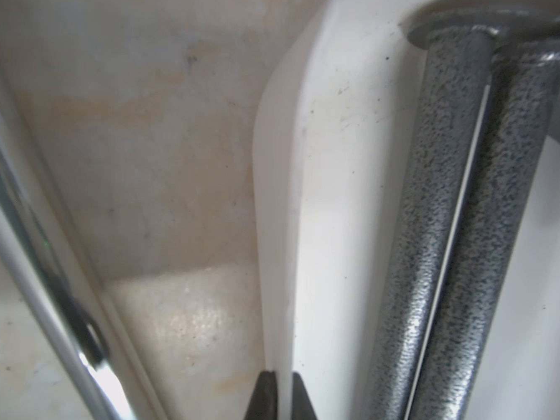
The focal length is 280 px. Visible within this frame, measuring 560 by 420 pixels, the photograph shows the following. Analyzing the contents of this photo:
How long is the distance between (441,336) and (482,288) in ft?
0.09

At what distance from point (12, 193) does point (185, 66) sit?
68 millimetres

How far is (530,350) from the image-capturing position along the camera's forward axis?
189mm

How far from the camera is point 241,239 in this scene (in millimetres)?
129

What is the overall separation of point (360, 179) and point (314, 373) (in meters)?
0.10

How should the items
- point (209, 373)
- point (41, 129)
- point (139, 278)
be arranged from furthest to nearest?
point (209, 373) > point (139, 278) > point (41, 129)

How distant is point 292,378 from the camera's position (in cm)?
7.6

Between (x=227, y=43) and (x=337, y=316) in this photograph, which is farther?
(x=337, y=316)

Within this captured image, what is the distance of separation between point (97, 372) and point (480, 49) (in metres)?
0.16

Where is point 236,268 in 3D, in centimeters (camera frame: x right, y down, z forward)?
(-2.0, 2.6, 13.1)

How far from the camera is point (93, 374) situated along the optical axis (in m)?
0.10

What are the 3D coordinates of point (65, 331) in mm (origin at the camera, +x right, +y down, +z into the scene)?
(-71, 38, 89)

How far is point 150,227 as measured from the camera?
0.11 m

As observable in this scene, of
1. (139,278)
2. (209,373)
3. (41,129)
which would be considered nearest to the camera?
(41,129)

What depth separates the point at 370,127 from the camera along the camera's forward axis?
126mm

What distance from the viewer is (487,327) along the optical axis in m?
0.12

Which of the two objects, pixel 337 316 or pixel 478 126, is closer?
pixel 478 126

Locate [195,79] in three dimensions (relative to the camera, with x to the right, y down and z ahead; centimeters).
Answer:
(-3.3, -4.7, 10.8)

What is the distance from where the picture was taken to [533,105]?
3.79 inches

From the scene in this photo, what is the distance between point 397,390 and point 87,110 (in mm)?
169

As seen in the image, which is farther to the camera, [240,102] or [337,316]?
[337,316]

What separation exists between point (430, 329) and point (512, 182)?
0.07 metres

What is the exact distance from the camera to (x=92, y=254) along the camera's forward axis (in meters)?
0.11
